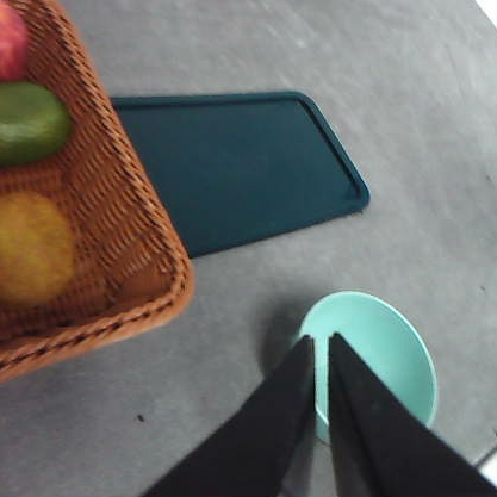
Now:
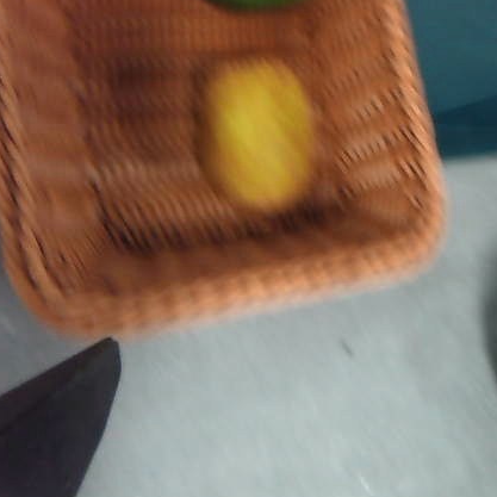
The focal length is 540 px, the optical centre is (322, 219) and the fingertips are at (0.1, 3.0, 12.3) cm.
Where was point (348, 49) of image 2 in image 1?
[93, 179]
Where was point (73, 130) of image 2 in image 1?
out of view
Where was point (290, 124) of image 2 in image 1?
[47, 233]
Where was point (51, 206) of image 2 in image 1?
out of view
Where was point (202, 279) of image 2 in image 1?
out of view
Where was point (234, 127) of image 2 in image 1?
out of view
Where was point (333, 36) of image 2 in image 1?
[80, 174]
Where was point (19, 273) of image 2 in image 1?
out of view
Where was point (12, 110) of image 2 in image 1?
out of view
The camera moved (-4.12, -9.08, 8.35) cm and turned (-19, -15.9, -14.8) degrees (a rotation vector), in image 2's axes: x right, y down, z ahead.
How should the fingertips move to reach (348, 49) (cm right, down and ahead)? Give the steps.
In image 1: (93, 179)
Lens distortion: small
Corrected for the turn = (93, 179) rotated by (19, 15.9, 14.8) degrees = (283, -43)
Disparity in y = -43 - 49 = -92 px
Pixels from centre = -43 - 219 = -262 px
Depth = (focal length * move down - pixels from centre * move ahead) / disparity = (540 * (-9.08) - (-262) * 8.35) / (-92) = (-4903.2 - (-2187.7)) / (-92) = -2715.5 / (-92) = 29.5 cm
Right of the camera = (x - centre x) * depth / focal length = (348 - 322) * 29.5 / 540 = 1.4 cm
Down from the camera = (y - centre y) * depth / focal length = (49 - 219) * 29.5 / 540 = -9.3 cm
From the fingertips = (right, down, depth) - fingertips = (1.4, -9.3, 29.5) - (0.1, 3.0, 12.3) = (1.3, -12.3, 17.2) cm
Between the fingers? no
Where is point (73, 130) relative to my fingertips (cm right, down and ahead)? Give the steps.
In image 1: out of view, so can't triangulate
Estimated depth ≈ 26.2 cm
Right of the camera = (x - centre x) * depth / focal length = (73 - 322) * 26.2 / 540 = -12.1 cm
Down from the camera = (y - centre y) * depth / focal length = (130 - 219) * 26.2 / 540 = -4.3 cm
From the fingertips = (right, down, depth) - fingertips = (-12.1, -4.3, 26.2) - (0.1, 3.0, 12.3) = (-12.2, -7.3, 13.9) cm
Between the fingers? no
